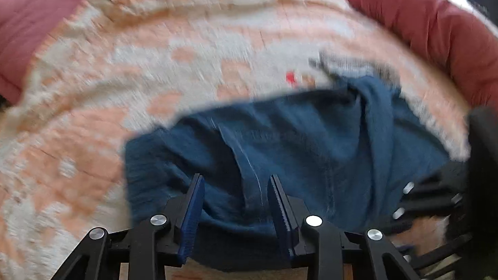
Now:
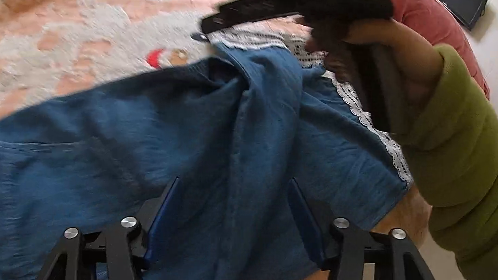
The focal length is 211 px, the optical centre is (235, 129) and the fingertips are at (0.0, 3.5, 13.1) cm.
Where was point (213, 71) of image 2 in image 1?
[348, 91]
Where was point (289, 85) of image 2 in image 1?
[385, 102]
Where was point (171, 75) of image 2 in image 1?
[320, 92]
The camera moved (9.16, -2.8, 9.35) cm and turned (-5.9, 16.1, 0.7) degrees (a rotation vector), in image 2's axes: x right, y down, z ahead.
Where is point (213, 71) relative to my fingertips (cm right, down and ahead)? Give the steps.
Same point in image 1: (348, 91)
Lens distortion: too large to triangulate
Depth by eye ≈ 18.9 cm
Right of the camera ≈ -2.1 cm
Down from the camera ≈ -5.4 cm
Offset = (right, down, depth) − fingertips = (-2.1, -5.4, 18.9) − (0.0, 3.5, 13.1) = (-2.1, -8.9, 5.8) cm
Between the fingers? no
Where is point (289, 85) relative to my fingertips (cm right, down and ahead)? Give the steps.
Same point in image 1: (385, 102)
Lens distortion: too large to triangulate
Depth by eye ≈ 21.7 cm
Right of the camera ≈ 5.8 cm
Down from the camera ≈ -4.7 cm
Offset = (right, down, depth) − fingertips = (5.8, -4.7, 21.7) − (0.0, 3.5, 13.1) = (5.8, -8.2, 8.6) cm
Between the fingers? no
